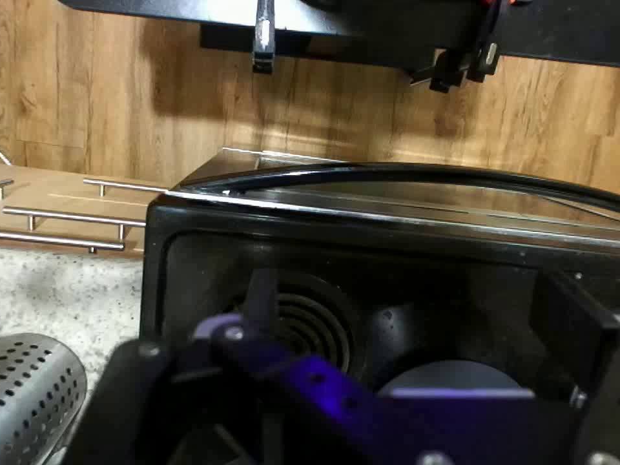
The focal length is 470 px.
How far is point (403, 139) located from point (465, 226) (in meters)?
1.011

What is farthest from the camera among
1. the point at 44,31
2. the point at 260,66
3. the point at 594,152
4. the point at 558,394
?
the point at 594,152

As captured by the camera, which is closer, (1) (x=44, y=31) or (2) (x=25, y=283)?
(2) (x=25, y=283)

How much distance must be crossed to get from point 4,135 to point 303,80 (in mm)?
867

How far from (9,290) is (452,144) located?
1.319 m

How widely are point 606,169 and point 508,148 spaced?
394 millimetres

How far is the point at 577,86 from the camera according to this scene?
5.130 ft

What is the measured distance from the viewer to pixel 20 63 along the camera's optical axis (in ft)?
4.308

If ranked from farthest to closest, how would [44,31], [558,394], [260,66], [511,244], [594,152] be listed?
[594,152] → [44,31] → [558,394] → [511,244] → [260,66]

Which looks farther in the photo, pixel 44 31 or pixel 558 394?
pixel 44 31

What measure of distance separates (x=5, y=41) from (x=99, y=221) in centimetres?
91.4

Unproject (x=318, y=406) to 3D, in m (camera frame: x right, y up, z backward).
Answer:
(0.002, -0.031, -0.084)

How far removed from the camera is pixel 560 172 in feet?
5.350

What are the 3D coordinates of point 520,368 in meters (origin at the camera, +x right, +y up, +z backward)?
(0.242, -0.157, -0.543)

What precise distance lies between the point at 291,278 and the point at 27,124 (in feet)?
3.972

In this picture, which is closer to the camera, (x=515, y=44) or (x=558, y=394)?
(x=515, y=44)

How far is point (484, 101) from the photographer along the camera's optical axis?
1.513m

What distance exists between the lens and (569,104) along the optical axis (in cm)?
157.5

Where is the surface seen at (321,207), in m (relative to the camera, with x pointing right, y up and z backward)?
(0.012, 0.027, -0.520)

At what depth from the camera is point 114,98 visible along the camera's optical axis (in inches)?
53.25

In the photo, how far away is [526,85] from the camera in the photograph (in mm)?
1529

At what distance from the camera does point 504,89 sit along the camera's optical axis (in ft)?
4.978

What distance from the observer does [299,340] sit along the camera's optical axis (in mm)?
507
